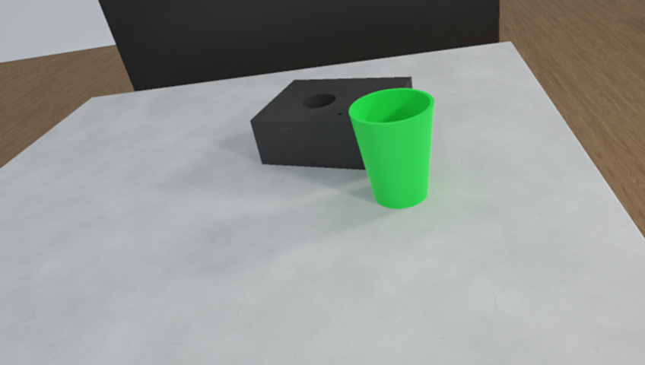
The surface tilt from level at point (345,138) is 90 degrees.
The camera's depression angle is 31 degrees.
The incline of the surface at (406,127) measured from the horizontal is 83 degrees.
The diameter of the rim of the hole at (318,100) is 1.4 inches.
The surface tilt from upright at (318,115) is 90 degrees.
